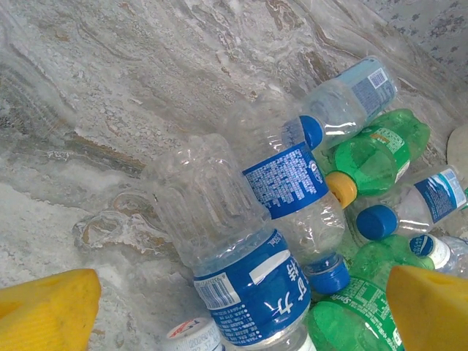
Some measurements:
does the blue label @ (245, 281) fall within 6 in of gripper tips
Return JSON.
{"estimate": true}
